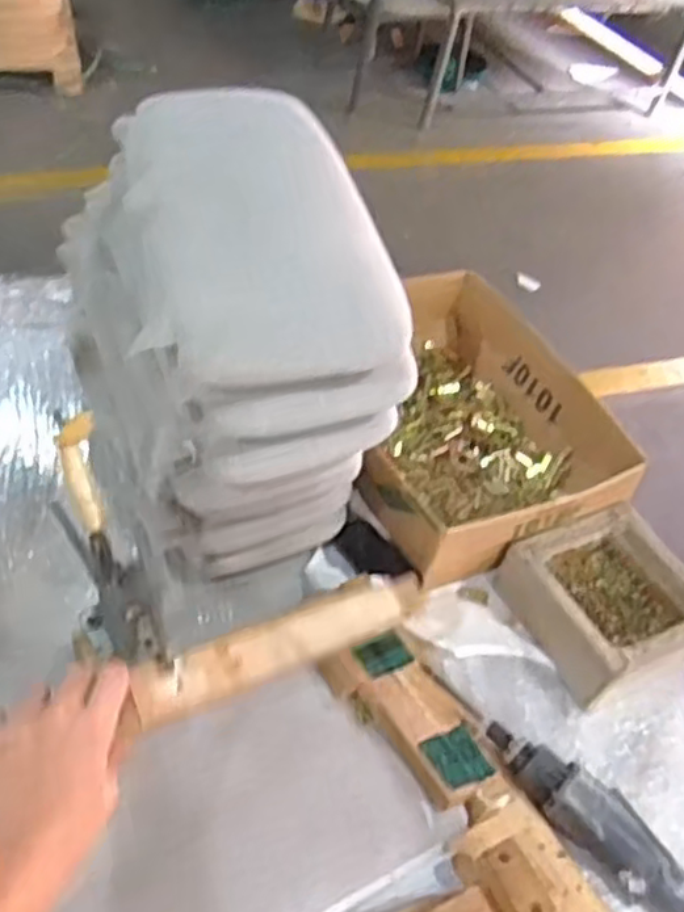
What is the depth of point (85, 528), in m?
0.64
